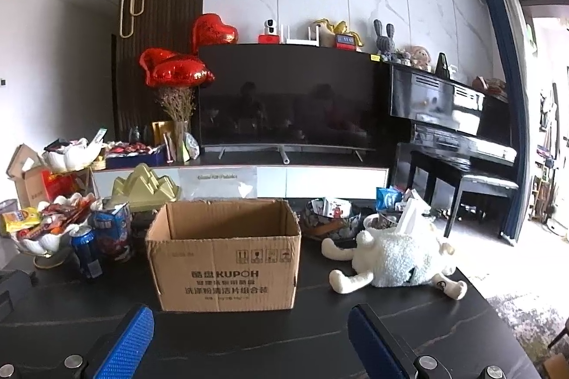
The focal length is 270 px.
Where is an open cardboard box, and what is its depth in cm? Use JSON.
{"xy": [227, 253], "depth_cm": 39.4}
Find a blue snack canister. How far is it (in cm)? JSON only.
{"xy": [113, 230], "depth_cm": 54.6}
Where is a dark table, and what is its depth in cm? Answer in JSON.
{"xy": [246, 370], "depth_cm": 34.8}
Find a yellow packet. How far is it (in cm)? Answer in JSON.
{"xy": [22, 219], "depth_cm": 51.7}
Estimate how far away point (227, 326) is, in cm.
42.6
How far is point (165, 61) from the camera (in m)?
1.327
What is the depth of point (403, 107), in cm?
148.0
